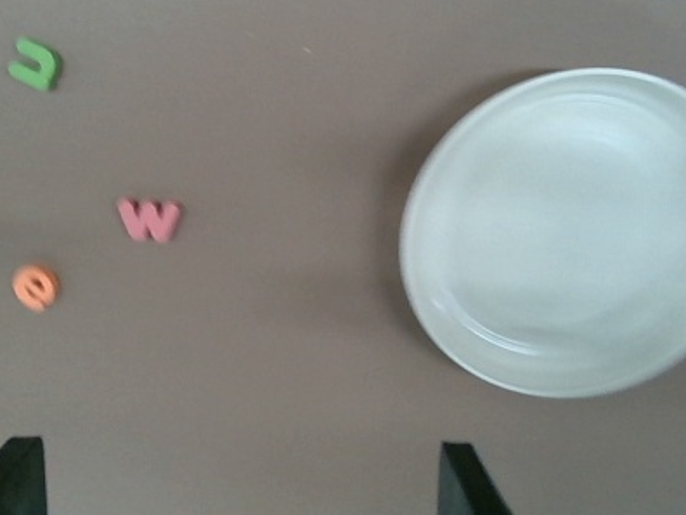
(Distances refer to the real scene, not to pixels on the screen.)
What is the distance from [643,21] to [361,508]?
0.36 meters

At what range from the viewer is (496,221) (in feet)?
1.33

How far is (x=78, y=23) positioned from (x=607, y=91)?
0.30 m

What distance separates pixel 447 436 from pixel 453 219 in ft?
0.51

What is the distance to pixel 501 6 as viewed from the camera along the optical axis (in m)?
0.37

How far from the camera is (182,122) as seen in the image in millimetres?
383

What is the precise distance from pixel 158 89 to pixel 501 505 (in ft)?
1.04

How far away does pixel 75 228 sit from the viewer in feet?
1.33

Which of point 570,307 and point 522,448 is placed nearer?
point 570,307

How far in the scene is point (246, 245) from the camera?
412 mm

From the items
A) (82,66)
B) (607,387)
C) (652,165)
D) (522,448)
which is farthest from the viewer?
(522,448)

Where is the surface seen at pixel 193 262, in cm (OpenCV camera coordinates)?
(-9.4, 0.3, 41.5)

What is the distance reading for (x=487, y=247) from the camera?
0.41m

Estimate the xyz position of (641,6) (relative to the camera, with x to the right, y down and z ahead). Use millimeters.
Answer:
(163, -138, 369)

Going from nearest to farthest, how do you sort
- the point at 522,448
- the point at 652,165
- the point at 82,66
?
the point at 82,66 < the point at 652,165 < the point at 522,448

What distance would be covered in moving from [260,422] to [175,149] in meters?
0.19

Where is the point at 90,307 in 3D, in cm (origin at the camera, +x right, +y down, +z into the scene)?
(-16.3, 3.2, 42.4)

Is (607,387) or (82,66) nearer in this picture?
(82,66)

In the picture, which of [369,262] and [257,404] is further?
[257,404]

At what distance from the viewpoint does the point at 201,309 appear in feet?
1.40

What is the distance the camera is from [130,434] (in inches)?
18.12

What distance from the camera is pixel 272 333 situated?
17.14 inches

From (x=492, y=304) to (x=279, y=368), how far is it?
0.14 metres
